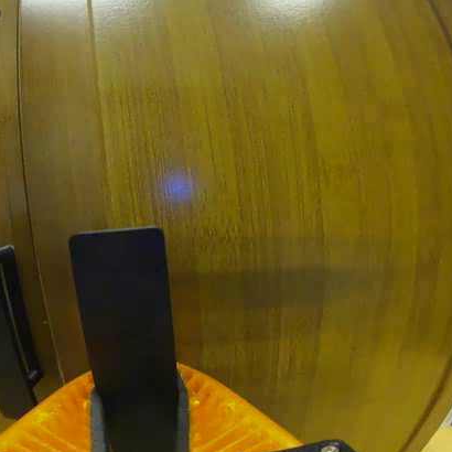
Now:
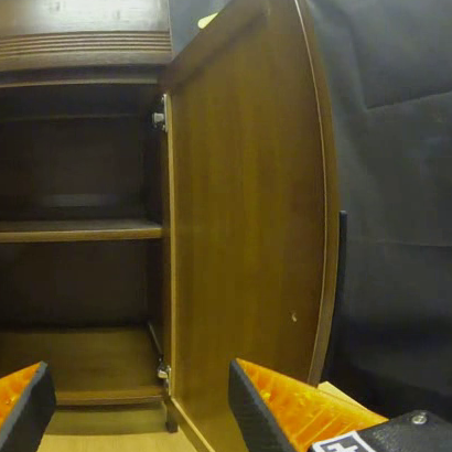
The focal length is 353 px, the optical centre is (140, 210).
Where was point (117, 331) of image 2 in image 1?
hidden
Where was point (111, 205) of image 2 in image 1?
hidden
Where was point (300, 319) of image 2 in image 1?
moved
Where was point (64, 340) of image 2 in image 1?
hidden
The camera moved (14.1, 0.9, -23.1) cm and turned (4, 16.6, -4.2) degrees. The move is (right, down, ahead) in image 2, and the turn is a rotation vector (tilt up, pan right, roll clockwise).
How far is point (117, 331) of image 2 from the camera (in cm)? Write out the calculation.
In image 1: hidden, so can't triangulate
Depth by eye ~ 73.8 cm
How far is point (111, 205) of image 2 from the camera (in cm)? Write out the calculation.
In image 1: hidden, so can't triangulate
Depth by eye ~ 74.2 cm
